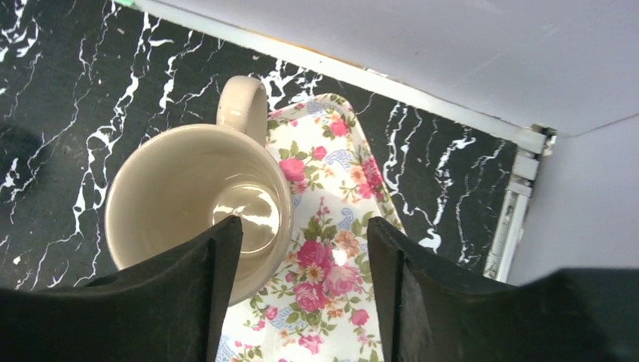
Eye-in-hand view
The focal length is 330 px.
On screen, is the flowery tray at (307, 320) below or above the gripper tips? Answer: below
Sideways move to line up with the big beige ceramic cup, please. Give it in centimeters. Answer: left 7.0
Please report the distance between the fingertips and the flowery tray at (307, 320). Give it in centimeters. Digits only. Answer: 17.5
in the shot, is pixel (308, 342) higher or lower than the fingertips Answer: lower
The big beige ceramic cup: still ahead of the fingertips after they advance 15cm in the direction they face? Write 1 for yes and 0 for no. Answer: 0
